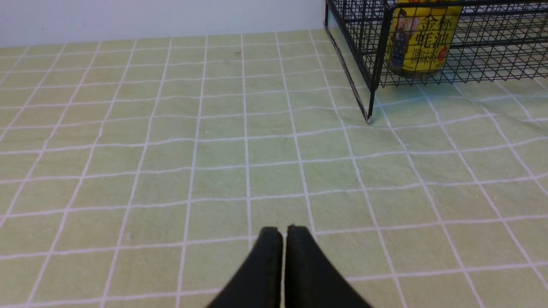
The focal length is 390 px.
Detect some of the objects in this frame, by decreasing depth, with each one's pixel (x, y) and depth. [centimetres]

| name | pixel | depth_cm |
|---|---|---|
| black wire mesh shelf | [481, 17] | 54.6 |
| yellow food container | [420, 39] | 38.7 |

